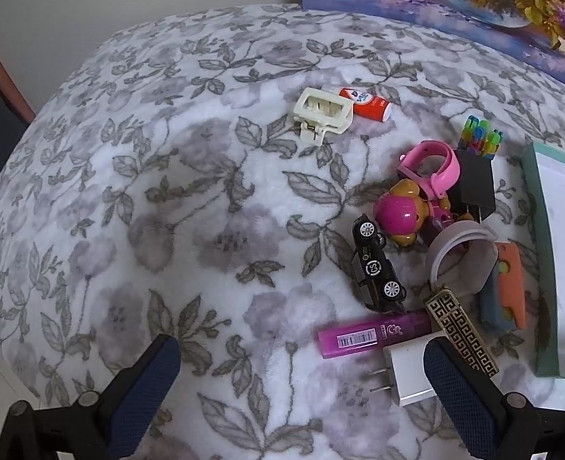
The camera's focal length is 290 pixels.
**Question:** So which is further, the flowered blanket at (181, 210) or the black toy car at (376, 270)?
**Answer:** I think the flowered blanket.

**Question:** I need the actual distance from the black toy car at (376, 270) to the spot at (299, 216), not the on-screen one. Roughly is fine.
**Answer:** Somewhere around 8 centimeters.

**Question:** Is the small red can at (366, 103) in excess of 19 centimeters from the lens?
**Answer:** yep

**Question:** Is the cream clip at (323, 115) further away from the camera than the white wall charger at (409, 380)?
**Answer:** yep

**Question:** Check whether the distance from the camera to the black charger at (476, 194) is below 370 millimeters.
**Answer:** yep

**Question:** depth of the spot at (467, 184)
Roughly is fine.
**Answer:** About 20 centimeters.

